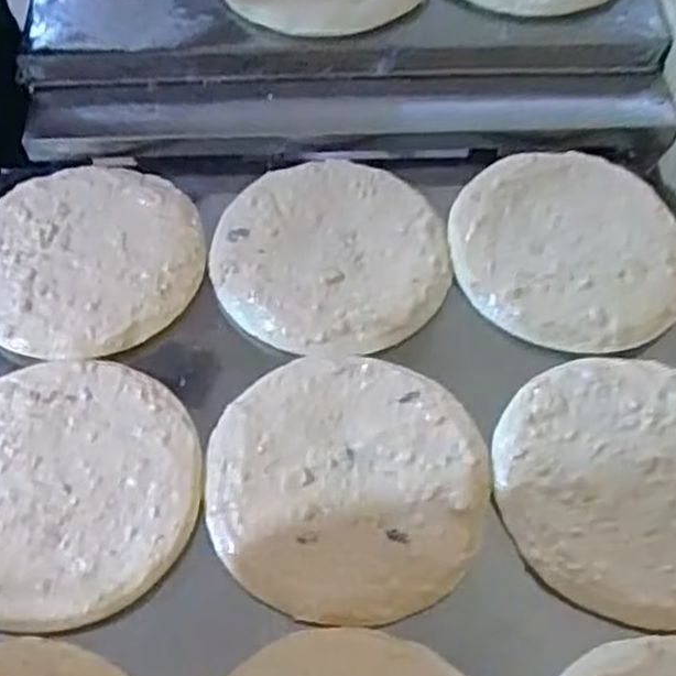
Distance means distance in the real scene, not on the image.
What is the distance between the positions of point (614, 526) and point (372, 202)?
340 mm

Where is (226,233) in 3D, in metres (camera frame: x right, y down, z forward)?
(-0.095, -0.088, 0.695)

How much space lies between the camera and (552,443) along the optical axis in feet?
1.97

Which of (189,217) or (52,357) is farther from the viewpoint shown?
(189,217)

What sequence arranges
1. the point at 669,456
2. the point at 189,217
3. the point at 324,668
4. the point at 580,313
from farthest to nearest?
the point at 189,217 → the point at 580,313 → the point at 669,456 → the point at 324,668

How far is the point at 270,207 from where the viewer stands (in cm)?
71.4

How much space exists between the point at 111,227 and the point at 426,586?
394 mm

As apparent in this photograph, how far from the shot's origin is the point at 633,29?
0.81m

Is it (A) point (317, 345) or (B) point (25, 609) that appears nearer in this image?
(B) point (25, 609)

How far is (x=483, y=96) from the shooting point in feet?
2.70

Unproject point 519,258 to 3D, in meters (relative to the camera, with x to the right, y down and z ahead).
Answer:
(0.151, -0.066, 0.698)

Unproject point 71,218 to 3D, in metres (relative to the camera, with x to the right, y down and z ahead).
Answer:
(-0.230, -0.103, 0.696)

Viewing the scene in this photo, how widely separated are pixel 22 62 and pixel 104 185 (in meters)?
0.16

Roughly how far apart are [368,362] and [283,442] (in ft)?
0.31

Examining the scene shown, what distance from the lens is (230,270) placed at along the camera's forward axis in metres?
0.68

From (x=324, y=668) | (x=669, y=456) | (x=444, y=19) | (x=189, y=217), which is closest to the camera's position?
(x=324, y=668)

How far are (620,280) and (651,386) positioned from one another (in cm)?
11.4

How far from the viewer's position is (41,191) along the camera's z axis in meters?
0.72

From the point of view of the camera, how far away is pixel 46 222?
0.70 metres

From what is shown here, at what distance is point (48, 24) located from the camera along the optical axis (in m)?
0.77

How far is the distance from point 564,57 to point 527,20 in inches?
2.00

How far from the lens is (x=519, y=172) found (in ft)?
2.47

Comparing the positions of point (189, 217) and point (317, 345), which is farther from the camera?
point (189, 217)
